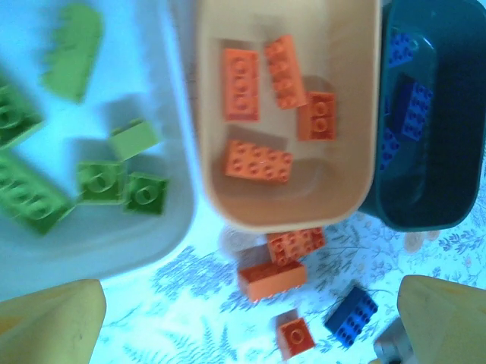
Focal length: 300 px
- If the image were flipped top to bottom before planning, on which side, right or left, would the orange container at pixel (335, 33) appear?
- Right
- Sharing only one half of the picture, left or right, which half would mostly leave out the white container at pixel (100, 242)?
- Right
